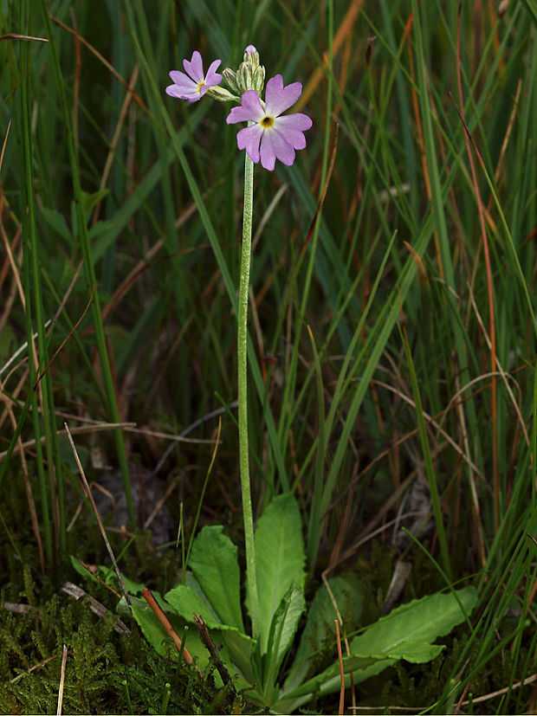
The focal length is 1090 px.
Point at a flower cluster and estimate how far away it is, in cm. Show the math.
Location: (251, 109)
Edges: (184, 61), (305, 145)
Apparent size = sqrt((305 - 184)^2 + (145 - 61)^2) = 147 px
Physical size: about 2.1 cm
Distance = focal length * physical size / apparent size = 1090 * 2.1 / 147 = 15.6 cm
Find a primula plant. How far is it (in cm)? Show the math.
Location: (280, 518)
Edges: (249, 50), (300, 705)
Apparent size = sqrt((300 - 249)^2 + (705 - 50)^2) = 657 px
Physical size: about 11.9 cm
Distance = focal length * physical size / apparent size = 1090 * 11.9 / 657 = 19.7 cm
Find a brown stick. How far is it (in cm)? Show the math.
Location: (168, 626)
Edges: (143, 589), (200, 675)
Apparent size = sqrt((200 - 143)^2 + (675 - 589)^2) = 103 px
Physical size: about 1.8 cm
Distance = focal length * physical size / apparent size = 1090 * 1.8 / 103 = 19.0 cm
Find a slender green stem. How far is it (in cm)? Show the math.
Location: (244, 396)
Edges: (248, 158), (255, 635)
Apparent size = sqrt((255 - 248)^2 + (635 - 158)^2) = 477 px
Physical size: about 7.9 cm
Distance = focal length * physical size / apparent size = 1090 * 7.9 / 477 = 18.1 cm
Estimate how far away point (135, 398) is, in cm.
26.5
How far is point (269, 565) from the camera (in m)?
0.209
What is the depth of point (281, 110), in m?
0.158
